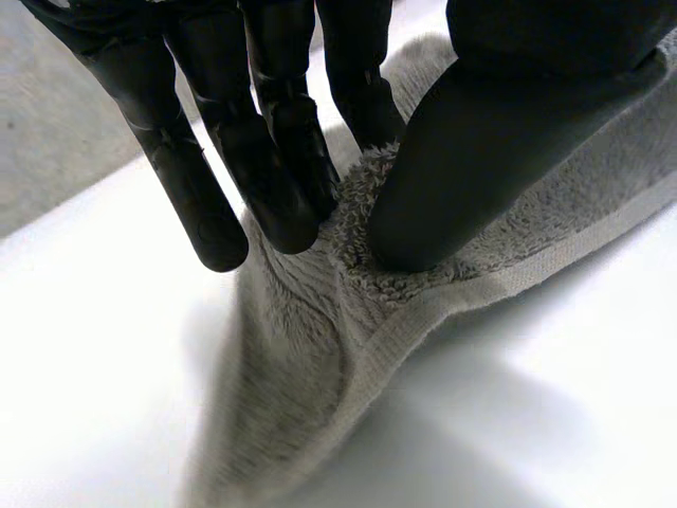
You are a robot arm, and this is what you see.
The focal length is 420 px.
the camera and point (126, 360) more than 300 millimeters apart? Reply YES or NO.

NO

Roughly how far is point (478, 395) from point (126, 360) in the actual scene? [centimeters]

~19.6 centimeters

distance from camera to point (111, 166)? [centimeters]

Somewhere near 54.3 centimeters.

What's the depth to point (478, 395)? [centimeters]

Around 16.8 centimeters.

